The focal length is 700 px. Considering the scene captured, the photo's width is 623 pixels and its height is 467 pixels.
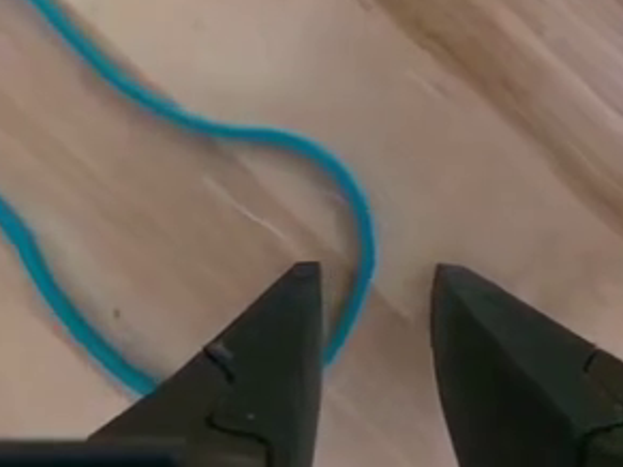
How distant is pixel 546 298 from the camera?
0.100 metres

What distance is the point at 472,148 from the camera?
9.5 centimetres

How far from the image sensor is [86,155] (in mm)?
102

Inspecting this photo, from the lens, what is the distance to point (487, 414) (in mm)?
84

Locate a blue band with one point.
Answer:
(71,35)

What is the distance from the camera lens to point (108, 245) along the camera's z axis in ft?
0.347

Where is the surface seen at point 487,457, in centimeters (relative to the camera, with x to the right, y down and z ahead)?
(2.1, 2.7, 8.5)

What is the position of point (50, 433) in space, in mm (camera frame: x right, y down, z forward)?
(-42, 32, 116)

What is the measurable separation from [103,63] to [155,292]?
0.035m

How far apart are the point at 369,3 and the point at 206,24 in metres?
0.023

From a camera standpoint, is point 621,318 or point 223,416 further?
point 621,318

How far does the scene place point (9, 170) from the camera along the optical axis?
104 mm

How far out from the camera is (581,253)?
97 millimetres

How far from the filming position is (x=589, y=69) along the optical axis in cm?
9.1

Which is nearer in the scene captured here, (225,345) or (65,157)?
(225,345)

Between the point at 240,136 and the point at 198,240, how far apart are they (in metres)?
0.017

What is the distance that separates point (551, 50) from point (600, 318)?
0.039m
